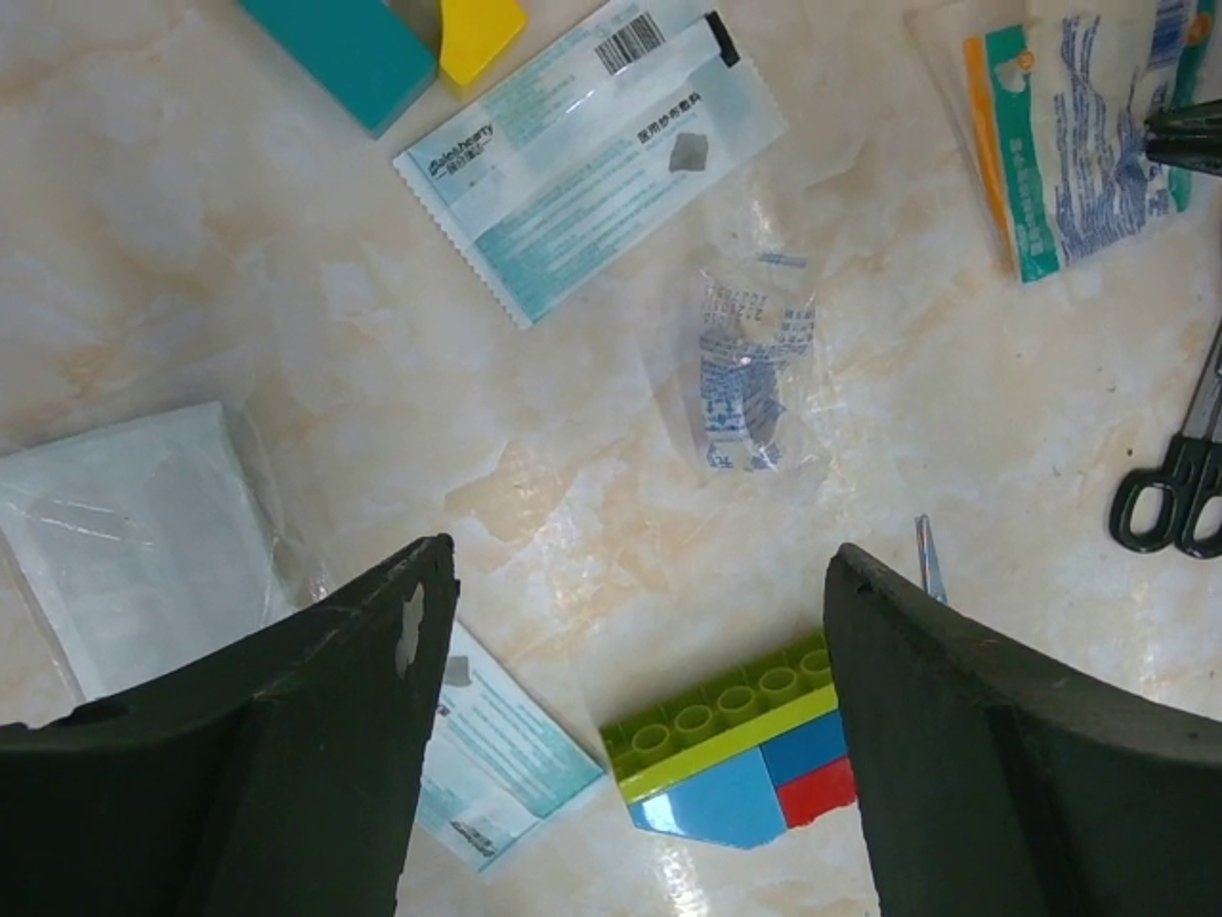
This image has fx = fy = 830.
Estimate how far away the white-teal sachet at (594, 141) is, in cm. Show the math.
True size: about 5.8 cm
Opposite edges: (532, 59), (658, 225)
Apparent size = sqrt((658 - 532)^2 + (225 - 59)^2) = 208 px
Distance from the camera = focal length * true size / apparent size = 830 * 5.8 / 208 = 23.1 cm
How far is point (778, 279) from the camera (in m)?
0.233
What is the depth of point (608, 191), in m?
0.245
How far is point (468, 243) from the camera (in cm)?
24.0
